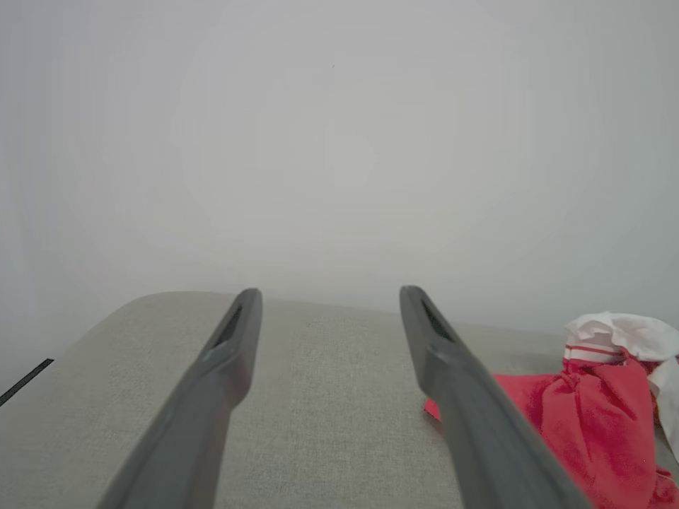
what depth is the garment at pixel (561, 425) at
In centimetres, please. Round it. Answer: Around 26 centimetres.
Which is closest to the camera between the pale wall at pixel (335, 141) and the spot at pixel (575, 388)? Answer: The spot at pixel (575, 388).
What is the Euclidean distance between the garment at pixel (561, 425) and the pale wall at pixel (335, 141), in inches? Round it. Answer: Around 18 inches.
